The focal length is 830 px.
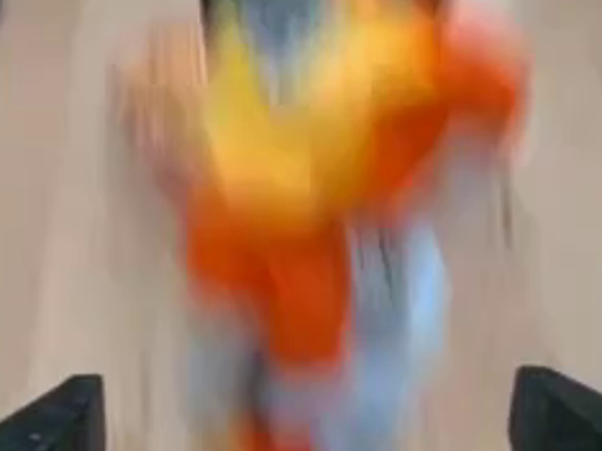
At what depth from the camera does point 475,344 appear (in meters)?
0.281

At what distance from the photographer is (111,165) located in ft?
1.129

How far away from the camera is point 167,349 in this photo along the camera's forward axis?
29.0cm

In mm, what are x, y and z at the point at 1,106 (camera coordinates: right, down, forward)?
(-136, -54, 372)

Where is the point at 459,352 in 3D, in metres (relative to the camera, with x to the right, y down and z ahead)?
(0.052, 0.042, 0.280)

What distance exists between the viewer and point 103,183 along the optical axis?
339mm

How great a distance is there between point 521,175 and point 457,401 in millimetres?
95

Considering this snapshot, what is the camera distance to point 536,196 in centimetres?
31.5

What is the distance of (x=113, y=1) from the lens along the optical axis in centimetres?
40.6

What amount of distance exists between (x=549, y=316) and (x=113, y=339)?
150 millimetres

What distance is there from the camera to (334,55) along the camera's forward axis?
0.526 feet

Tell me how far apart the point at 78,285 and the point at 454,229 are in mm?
141

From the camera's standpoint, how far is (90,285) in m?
0.309

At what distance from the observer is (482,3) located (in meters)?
0.377

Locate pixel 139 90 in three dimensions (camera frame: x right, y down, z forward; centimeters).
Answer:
(-6.3, -5.2, 32.3)
